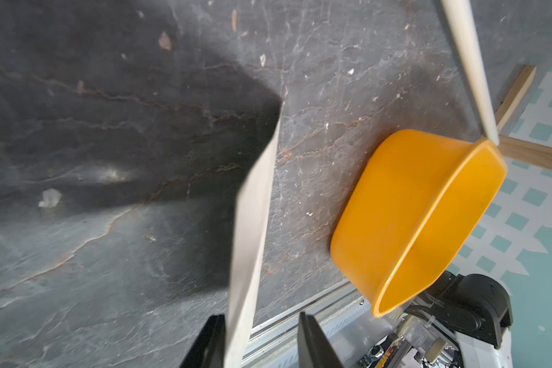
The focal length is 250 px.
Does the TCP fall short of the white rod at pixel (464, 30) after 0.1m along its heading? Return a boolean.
true
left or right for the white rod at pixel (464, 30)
right
